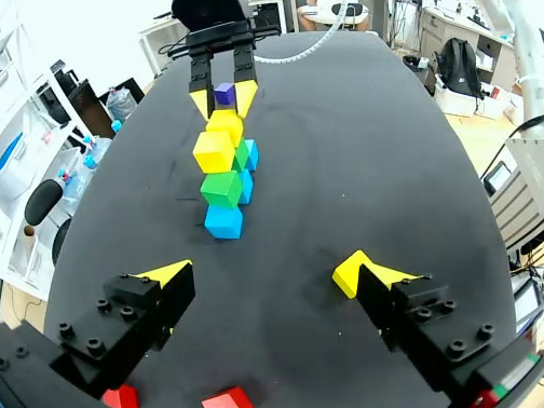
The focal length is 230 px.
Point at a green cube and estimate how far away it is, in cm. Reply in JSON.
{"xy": [222, 188], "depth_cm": 21.3}
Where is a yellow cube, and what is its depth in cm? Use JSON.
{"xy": [215, 152], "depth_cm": 20.3}
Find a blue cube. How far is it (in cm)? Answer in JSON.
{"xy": [225, 220], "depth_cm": 22.4}
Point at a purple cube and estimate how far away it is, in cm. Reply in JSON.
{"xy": [225, 93], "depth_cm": 38.8}
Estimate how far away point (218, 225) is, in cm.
22.2
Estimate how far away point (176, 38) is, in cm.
270.1
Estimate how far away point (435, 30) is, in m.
1.196
